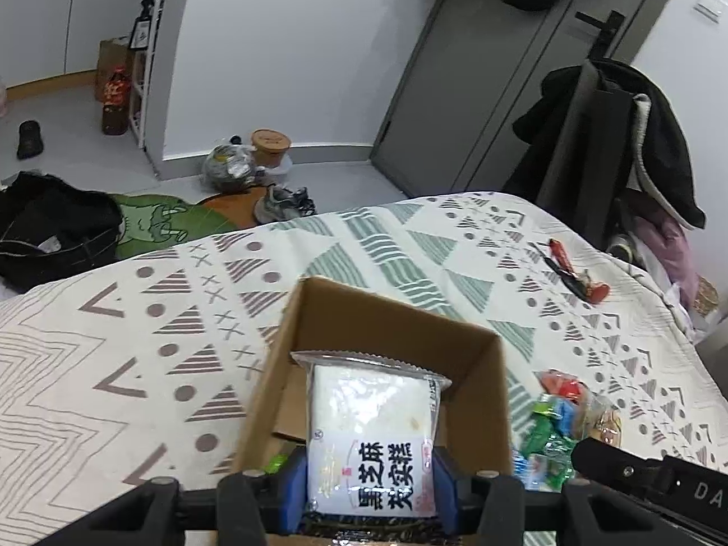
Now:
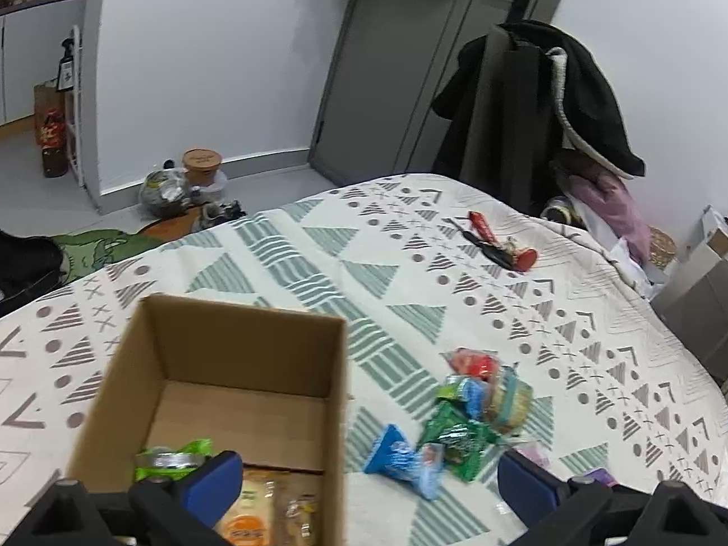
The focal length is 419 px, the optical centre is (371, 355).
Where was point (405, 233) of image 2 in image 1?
[498, 252]
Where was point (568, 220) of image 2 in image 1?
[630, 259]
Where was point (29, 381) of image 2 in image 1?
[127, 344]
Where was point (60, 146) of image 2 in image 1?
[123, 104]
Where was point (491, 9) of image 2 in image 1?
[575, 40]
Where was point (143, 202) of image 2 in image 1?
[207, 174]
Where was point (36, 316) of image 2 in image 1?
[136, 275]
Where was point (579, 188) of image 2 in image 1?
[642, 230]
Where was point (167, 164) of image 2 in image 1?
[234, 140]
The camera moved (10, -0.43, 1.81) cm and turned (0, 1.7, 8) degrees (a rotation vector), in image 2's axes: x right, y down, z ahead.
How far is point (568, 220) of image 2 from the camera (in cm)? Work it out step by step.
Match in image 1: (630, 259)
Lens distortion: too large to triangulate
Depth by eye ≈ 76.7 cm
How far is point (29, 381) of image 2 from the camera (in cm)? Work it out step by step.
Match in image 1: (127, 344)
Lens distortion: too large to triangulate
Depth by eye ≈ 29.0 cm
